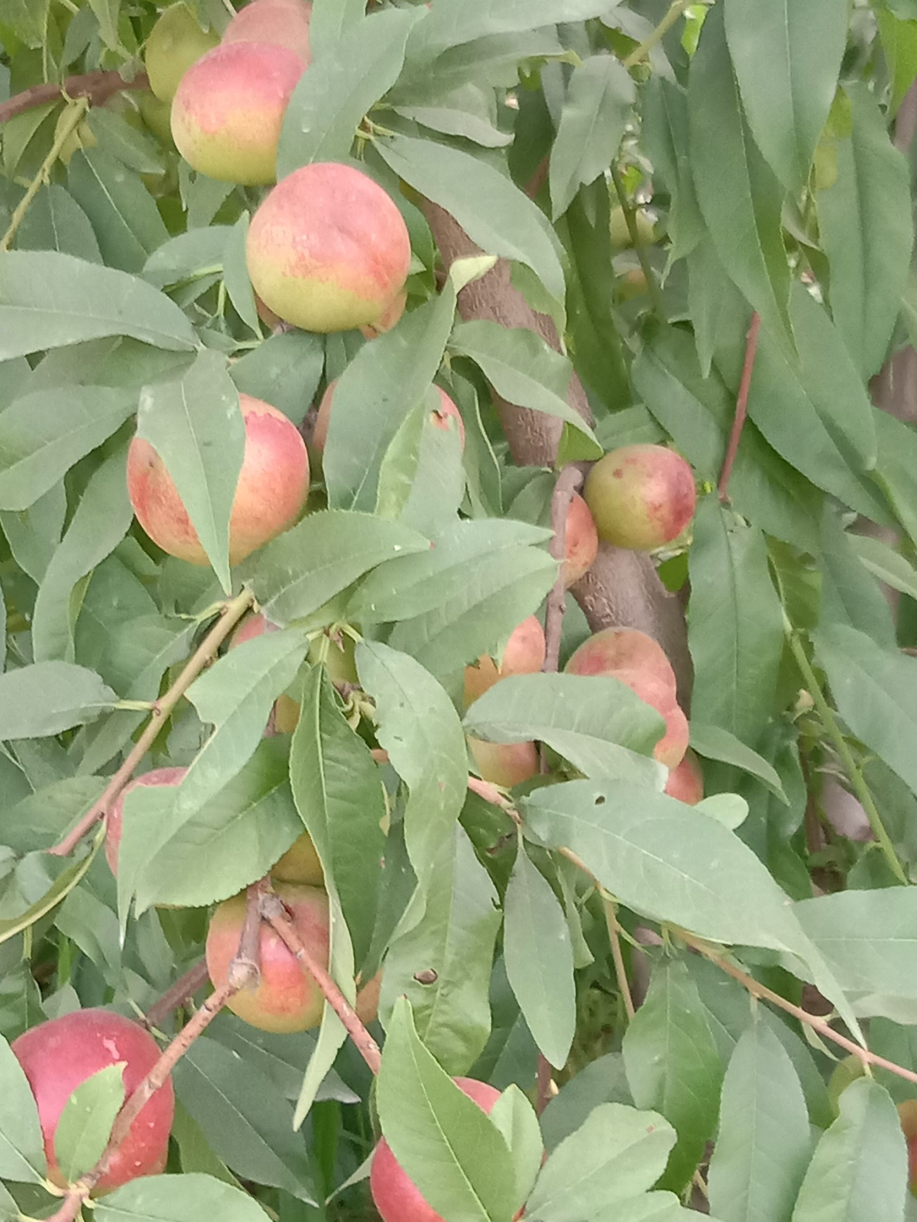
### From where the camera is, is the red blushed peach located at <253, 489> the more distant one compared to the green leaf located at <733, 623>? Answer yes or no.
No.

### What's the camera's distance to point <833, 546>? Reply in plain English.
Somewhere near 82.6 centimeters.

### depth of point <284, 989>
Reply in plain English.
Looks like 50.8 centimeters.

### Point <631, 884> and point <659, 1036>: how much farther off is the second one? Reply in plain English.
About 8.6 centimeters further away.

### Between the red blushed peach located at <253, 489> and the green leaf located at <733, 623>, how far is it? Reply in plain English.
They're about 32.3 centimeters apart.

